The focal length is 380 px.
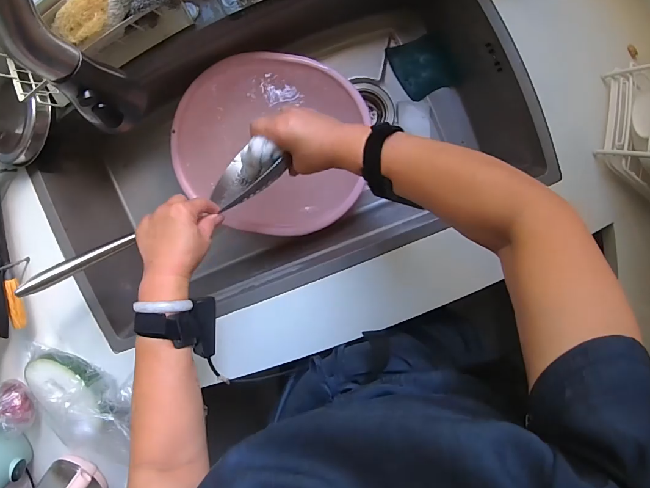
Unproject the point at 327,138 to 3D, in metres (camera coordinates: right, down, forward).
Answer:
(0.006, -0.112, 0.391)

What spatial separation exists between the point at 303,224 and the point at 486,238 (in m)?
0.338

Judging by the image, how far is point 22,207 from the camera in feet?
1.509

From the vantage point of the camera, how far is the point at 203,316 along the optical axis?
16.06 inches

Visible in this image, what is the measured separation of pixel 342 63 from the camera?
2.117ft

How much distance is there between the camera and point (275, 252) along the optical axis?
663 millimetres

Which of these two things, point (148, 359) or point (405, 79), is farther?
point (405, 79)

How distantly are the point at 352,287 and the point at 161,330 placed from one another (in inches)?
9.90

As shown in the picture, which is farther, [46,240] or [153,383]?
[46,240]

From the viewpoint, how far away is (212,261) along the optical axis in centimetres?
64.9

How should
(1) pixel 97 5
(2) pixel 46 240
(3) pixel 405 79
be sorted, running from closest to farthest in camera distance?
(1) pixel 97 5, (2) pixel 46 240, (3) pixel 405 79

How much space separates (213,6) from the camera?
0.420 m

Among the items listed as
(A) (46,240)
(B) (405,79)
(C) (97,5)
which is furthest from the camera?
(B) (405,79)

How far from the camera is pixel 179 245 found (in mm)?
377

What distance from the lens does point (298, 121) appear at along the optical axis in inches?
15.98

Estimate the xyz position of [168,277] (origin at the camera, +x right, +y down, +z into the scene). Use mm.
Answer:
(-162, 34, 366)

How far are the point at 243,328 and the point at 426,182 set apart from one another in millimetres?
317

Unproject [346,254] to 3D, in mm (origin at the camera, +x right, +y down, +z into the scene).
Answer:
(30, 14, 505)

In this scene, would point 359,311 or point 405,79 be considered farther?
point 405,79

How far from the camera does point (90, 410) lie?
42.5 cm

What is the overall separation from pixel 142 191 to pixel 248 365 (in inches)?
15.88

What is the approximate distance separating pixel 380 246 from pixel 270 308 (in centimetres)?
17.0

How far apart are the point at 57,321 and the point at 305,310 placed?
42.3cm
